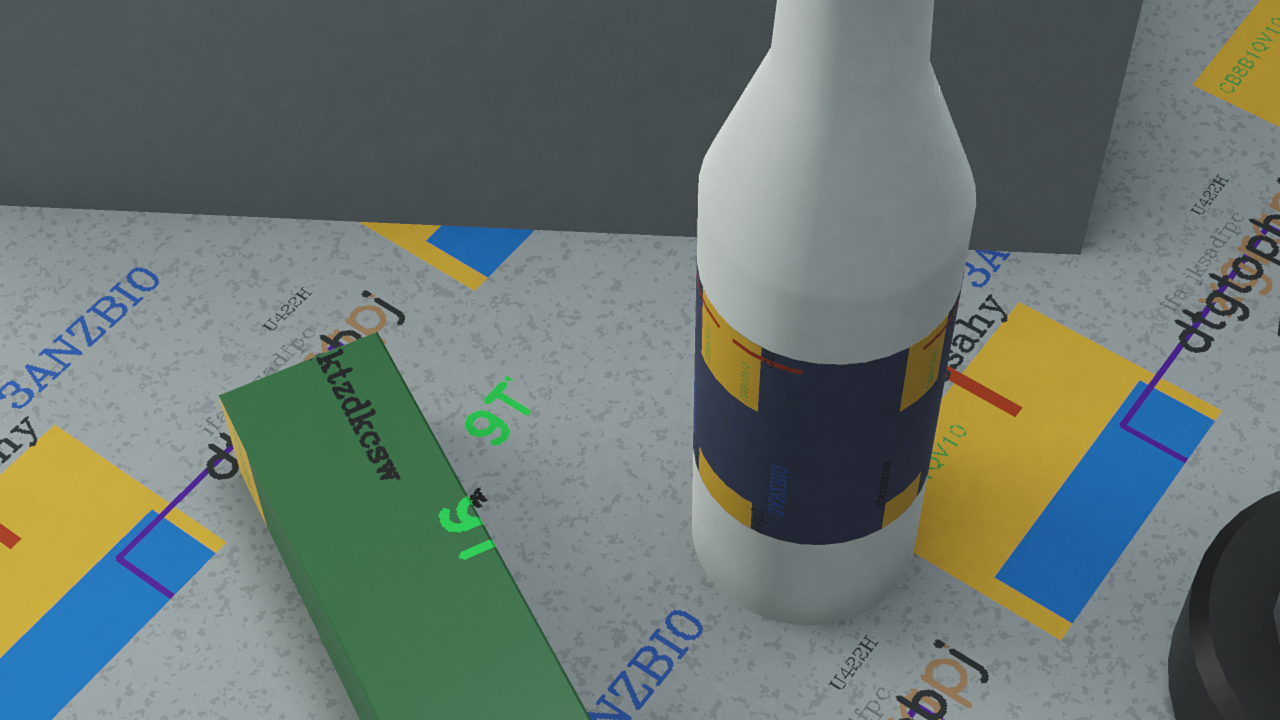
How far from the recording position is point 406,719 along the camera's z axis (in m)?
0.504

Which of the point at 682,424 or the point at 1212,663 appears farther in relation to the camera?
the point at 682,424

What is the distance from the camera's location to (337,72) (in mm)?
591

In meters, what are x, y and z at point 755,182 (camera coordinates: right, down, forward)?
(0.024, -0.036, 0.444)

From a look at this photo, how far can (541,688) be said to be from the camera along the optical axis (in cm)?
50.8

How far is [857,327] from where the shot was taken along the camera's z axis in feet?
1.501

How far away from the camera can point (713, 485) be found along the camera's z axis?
53.2 cm

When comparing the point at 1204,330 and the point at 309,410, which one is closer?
the point at 309,410

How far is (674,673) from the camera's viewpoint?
553 mm

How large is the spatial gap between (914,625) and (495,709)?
0.392ft

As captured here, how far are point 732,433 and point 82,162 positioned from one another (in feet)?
0.767

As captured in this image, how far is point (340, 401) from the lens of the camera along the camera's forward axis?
1.829 feet

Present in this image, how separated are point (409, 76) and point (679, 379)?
11.2 centimetres

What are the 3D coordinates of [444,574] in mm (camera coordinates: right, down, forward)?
(-48, 52, 527)

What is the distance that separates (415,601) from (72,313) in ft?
0.542

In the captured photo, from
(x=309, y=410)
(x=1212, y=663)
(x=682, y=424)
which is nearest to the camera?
(x=1212, y=663)

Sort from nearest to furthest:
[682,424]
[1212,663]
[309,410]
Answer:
[1212,663], [309,410], [682,424]

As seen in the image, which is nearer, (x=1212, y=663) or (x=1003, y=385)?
(x=1212, y=663)

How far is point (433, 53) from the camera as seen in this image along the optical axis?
58.2 cm

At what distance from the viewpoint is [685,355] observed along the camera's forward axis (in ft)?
2.009

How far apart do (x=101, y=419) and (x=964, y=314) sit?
0.805 feet

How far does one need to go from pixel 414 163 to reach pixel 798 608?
173 mm

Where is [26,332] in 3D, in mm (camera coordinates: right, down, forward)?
(-176, -8, 619)
